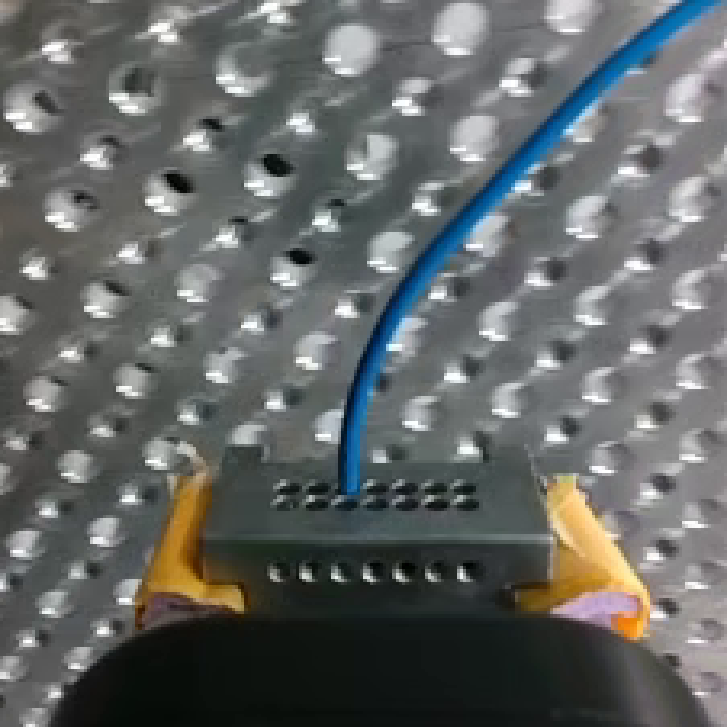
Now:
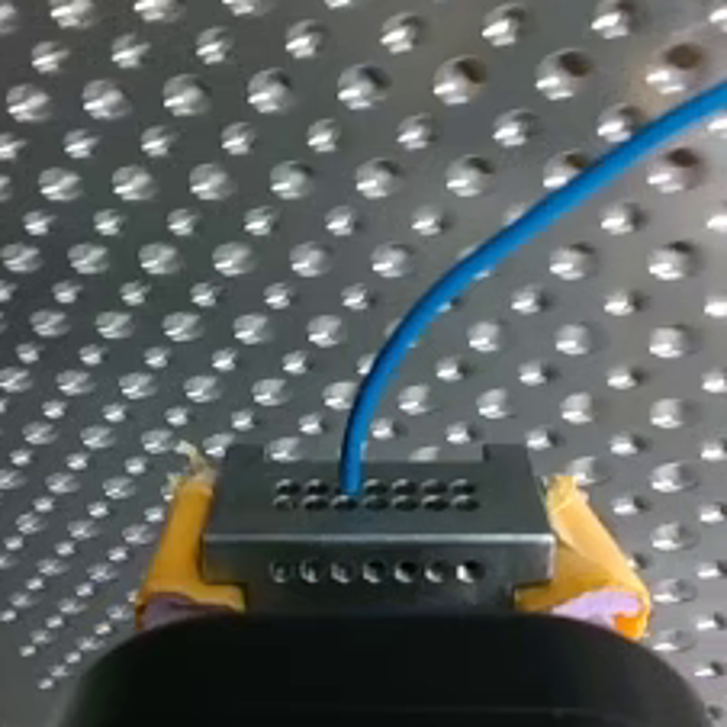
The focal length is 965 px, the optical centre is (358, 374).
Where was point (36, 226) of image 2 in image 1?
out of view
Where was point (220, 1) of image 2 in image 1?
out of view
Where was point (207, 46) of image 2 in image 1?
out of view
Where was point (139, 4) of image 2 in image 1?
out of view
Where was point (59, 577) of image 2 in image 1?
out of view
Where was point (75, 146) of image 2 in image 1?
out of view
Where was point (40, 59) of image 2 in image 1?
out of view
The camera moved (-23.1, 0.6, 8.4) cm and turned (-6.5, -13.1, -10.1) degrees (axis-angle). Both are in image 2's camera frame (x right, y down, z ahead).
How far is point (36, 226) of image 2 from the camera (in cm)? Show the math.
In image 1: out of view, so can't triangulate
Estimated depth: about 24.4 cm
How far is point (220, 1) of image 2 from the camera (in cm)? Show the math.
In image 1: out of view, so can't triangulate
Estimated depth: about 19.4 cm
